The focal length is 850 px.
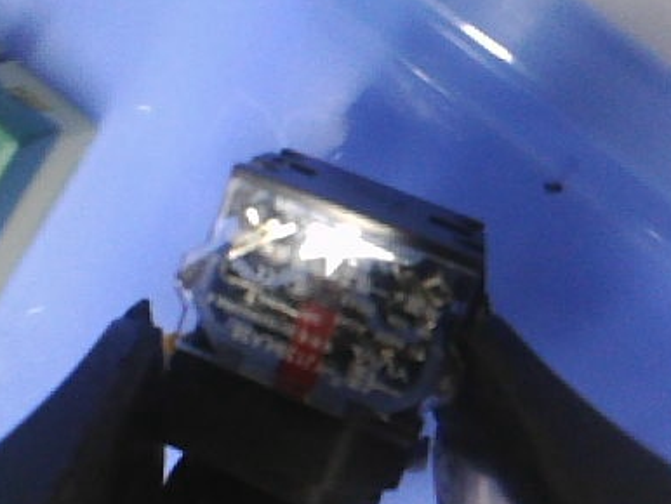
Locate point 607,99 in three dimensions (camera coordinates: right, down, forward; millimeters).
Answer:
(39, -22, 124)

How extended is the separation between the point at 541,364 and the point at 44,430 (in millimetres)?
56

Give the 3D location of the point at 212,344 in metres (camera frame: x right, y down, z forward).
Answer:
(-0.016, 0.012, 0.110)

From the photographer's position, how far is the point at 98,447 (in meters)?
0.086

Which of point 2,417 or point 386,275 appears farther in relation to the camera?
point 2,417

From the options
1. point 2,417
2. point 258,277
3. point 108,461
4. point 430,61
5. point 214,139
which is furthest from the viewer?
point 2,417

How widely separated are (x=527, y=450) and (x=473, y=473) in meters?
0.021

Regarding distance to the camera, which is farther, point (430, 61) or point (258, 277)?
point (430, 61)

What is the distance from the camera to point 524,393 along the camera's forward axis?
3.73 inches

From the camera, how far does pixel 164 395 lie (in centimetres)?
11.2

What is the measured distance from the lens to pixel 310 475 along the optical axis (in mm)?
106

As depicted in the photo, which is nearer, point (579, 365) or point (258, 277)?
point (258, 277)

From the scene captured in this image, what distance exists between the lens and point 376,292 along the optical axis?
4.19 inches

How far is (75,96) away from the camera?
174 millimetres

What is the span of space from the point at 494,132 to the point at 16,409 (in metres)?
0.125

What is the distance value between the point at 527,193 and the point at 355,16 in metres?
0.045

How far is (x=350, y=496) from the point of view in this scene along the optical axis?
0.107m

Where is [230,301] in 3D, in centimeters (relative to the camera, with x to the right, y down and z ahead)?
(-1.3, 0.6, 11.0)

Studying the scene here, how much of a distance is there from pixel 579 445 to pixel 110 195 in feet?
0.398

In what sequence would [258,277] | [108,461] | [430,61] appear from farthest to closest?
[430,61] → [258,277] → [108,461]

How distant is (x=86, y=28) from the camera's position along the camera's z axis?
0.169 meters

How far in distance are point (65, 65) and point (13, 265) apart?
0.148 ft

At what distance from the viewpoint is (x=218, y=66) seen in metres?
0.165
